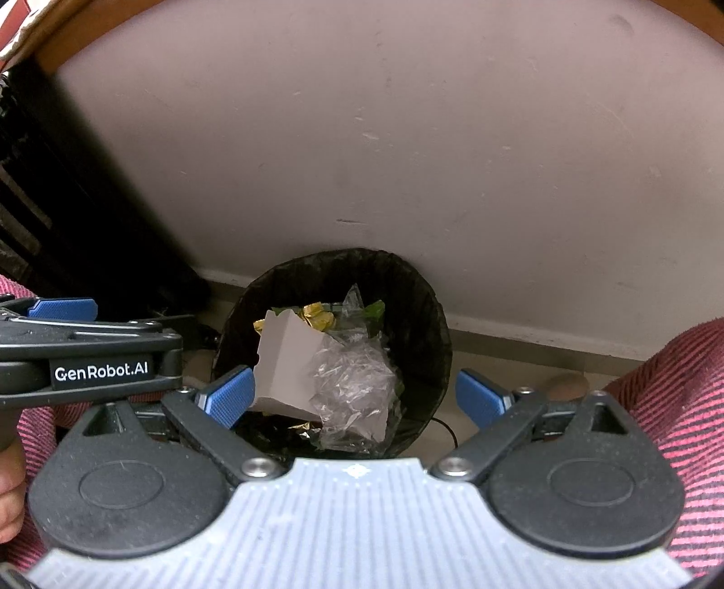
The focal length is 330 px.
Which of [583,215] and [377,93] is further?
[583,215]

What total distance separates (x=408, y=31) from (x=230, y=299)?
594 mm

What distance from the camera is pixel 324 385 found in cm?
38.2

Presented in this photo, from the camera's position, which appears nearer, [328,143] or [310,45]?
[310,45]

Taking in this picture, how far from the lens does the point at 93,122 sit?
294mm

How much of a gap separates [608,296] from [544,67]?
0.319 meters

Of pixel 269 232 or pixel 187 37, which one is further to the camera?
pixel 269 232

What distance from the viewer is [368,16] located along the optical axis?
0.167 metres

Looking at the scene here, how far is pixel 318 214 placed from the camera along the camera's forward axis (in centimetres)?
38.0

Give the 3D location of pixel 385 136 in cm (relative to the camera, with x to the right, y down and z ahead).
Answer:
(2.5, -12.7, 26.0)

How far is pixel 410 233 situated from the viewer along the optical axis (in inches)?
14.43

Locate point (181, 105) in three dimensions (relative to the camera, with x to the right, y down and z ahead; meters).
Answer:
(-0.170, -0.181, 0.265)

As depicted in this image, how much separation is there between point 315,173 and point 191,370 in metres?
0.440

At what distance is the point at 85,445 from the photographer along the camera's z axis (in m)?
0.048

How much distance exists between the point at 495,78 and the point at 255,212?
0.317 m

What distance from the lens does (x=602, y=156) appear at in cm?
20.1

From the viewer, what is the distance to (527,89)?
0.598 ft

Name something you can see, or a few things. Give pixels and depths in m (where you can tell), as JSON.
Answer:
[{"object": "white folded paper", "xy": [285, 363], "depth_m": 0.413}, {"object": "crumpled clear plastic film", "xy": [358, 385]}]
